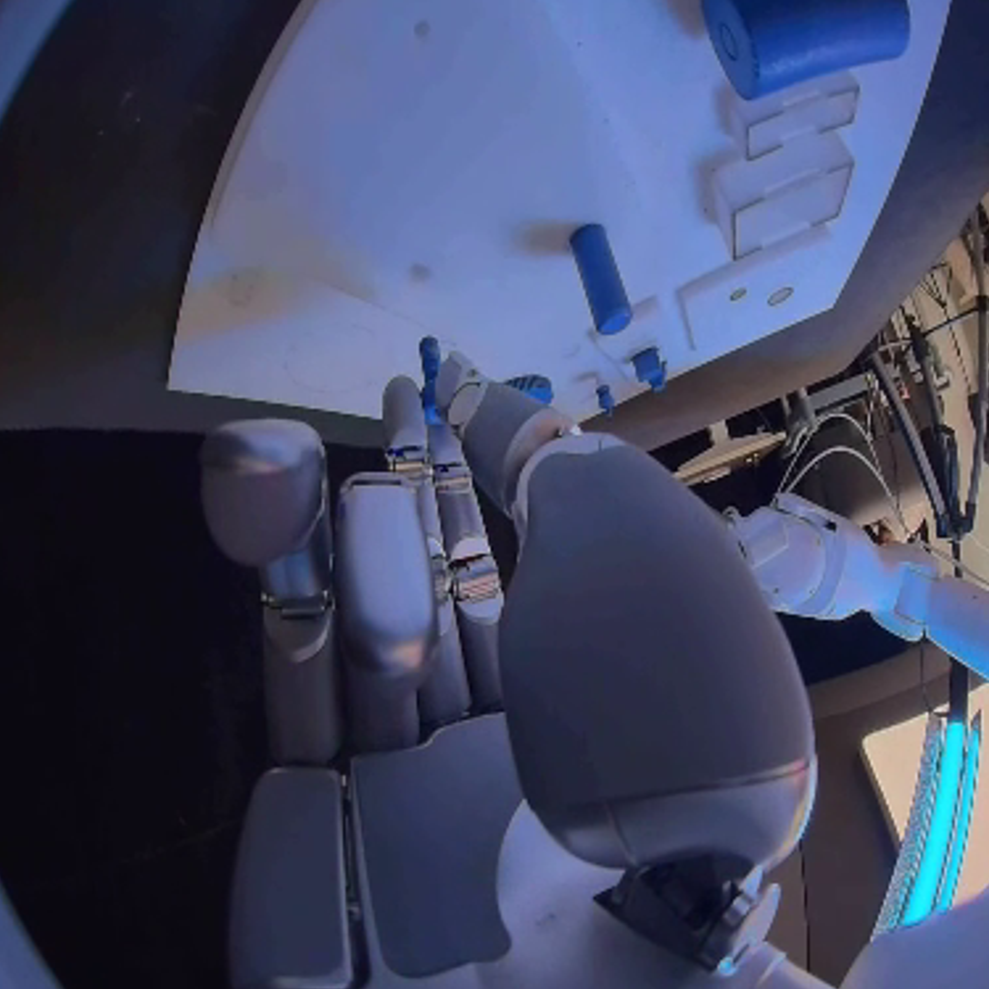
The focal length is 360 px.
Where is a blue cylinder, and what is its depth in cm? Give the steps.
Position in the image: (605, 291)
Endpoints: (584, 229), (618, 331)
Apparent size = √((618 - 584)² + (331 - 229)²) = 108 px
Actual size ≈ 4.1 cm
Depth = focal length × actual size / apparent size = 360 × 4.1 / 108 = 13.7 cm
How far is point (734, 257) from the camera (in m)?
0.153
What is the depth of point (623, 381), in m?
0.340
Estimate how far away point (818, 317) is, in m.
0.297
